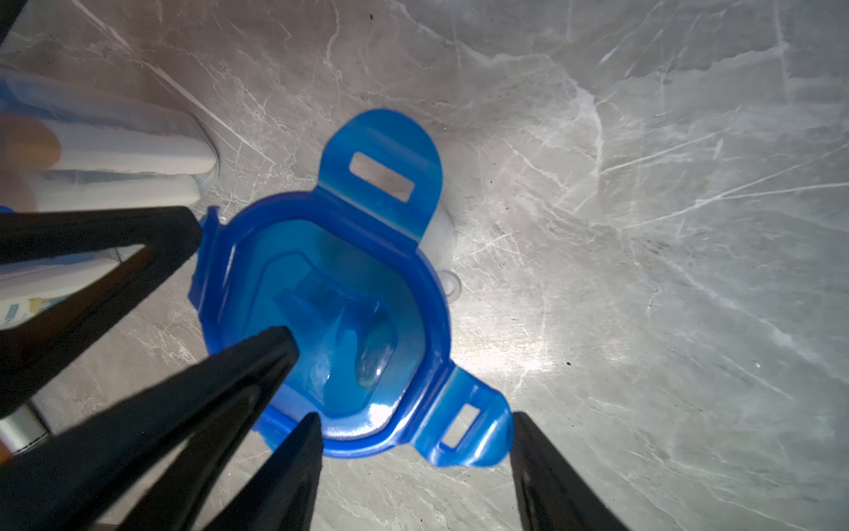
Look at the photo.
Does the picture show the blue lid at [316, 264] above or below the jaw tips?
Above
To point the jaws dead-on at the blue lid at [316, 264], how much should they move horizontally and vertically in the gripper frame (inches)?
Left 1.2 inches, then up 1.8 inches
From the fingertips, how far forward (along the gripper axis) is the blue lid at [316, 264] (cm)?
Roughly 1.8 centimetres
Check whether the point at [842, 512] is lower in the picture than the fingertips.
Yes
